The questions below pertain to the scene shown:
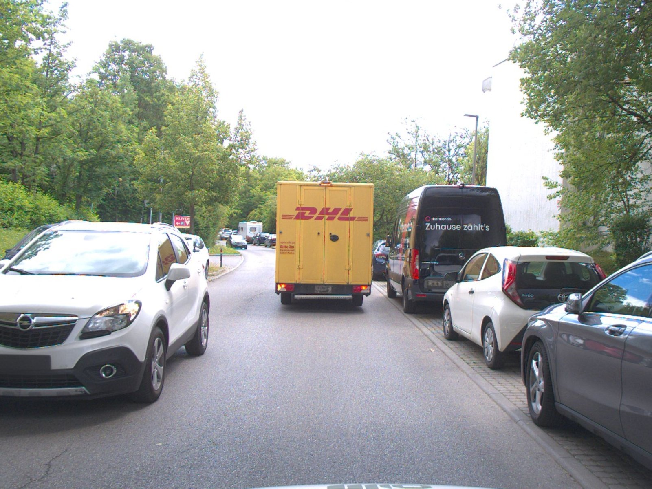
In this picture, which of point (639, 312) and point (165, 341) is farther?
point (165, 341)

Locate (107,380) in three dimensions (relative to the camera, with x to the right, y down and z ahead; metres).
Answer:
(-1.88, 1.11, 5.72)

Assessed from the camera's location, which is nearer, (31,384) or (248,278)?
(31,384)

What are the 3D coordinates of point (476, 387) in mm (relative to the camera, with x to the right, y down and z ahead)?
(1637, 1483, 7133)

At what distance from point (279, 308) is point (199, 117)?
13.0m

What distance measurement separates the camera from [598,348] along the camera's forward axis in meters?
4.44

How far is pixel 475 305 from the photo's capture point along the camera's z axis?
28.9 feet

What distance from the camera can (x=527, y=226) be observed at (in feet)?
78.9

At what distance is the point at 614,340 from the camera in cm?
429

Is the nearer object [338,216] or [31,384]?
[31,384]

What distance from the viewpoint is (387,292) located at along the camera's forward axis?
62.5 feet

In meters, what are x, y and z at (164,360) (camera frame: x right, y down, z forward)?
(-1.56, 1.07, 6.41)

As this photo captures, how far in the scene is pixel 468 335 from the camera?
9.29 meters

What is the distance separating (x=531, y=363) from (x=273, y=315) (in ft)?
26.7

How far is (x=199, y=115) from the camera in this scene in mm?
25636

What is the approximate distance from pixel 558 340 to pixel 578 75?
7.72 m

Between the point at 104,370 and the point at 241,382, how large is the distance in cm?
173

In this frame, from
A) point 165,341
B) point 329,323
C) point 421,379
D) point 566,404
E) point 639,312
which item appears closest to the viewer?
point 639,312

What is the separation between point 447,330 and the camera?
1059 centimetres

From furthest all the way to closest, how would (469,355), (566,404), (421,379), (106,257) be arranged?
(469,355), (106,257), (421,379), (566,404)

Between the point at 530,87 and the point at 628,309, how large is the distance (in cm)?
1088

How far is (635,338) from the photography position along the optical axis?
13.6 feet

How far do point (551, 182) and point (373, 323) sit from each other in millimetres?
9126
